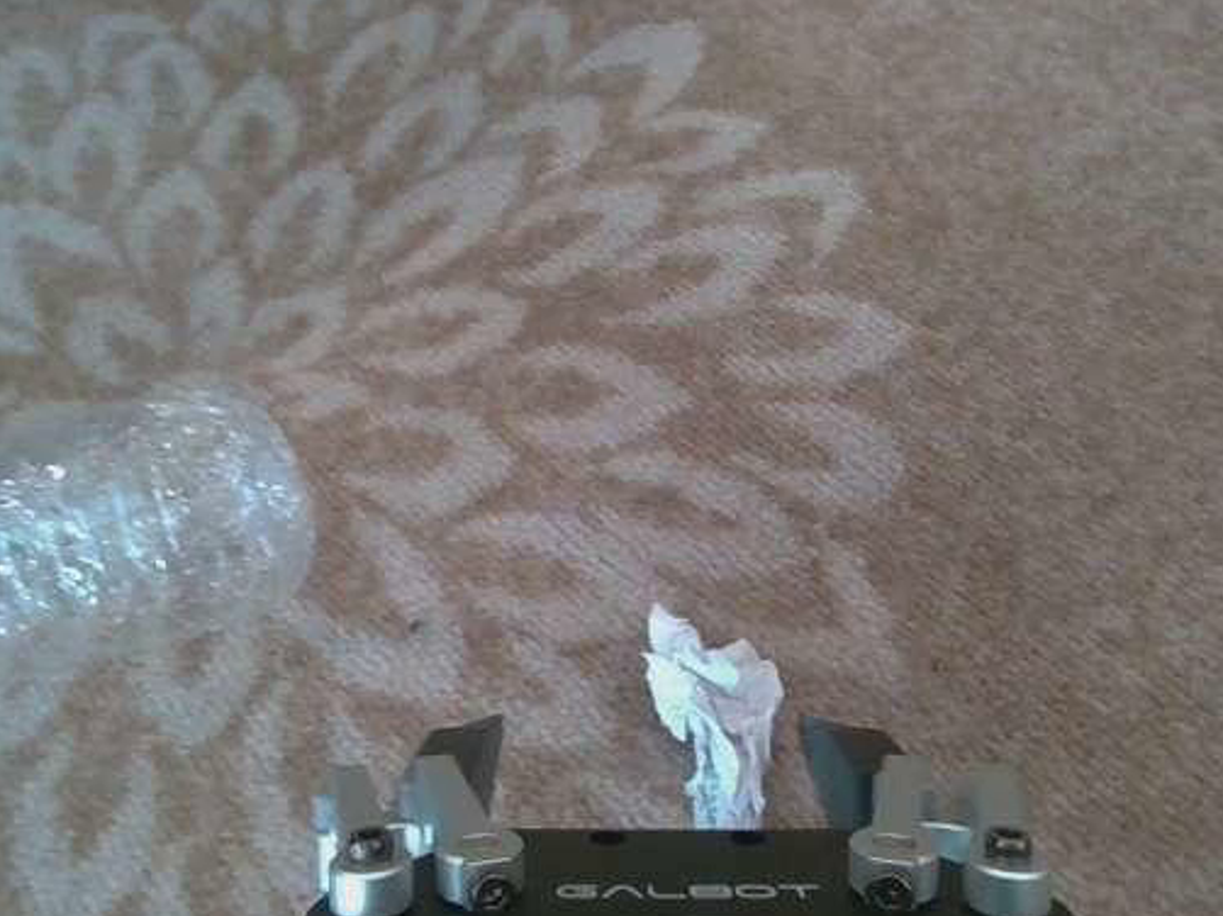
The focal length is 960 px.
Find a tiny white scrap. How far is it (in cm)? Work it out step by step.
Location: (712, 702)
Opposite edges: (657, 714), (774, 725)
Span in pixels = sqrt((774 - 657)**2 + (725 - 714)**2) = 118 px
Physical span ~ 2.8 cm
Depth = focal length * physical span / span in pixels = 960 * 2.8 / 118 = 22.8 cm
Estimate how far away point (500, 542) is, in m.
0.272
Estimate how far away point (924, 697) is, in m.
0.240
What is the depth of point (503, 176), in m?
0.336
